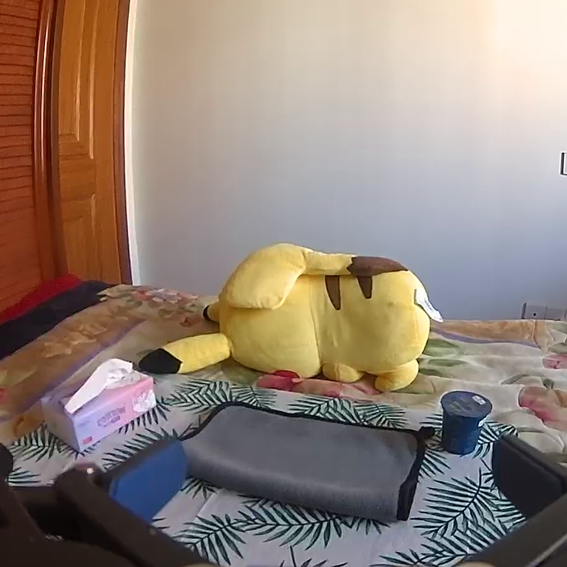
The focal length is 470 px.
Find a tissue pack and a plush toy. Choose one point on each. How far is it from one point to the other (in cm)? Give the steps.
Tissue pack: at (130, 396), depth ≈ 60.2 cm
Plush toy: at (301, 311), depth ≈ 79.3 cm
Gap in the image plane ≈ 25.9 cm
Depth gap = 79.3 − 60.2 = 19.1 cm
Straight-line distance = √(gap in the image plane² + depth gap²) = √(25.9² + 19.1²) = 32.2 cm
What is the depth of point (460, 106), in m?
1.500
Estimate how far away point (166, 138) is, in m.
1.798
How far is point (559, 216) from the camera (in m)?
1.545
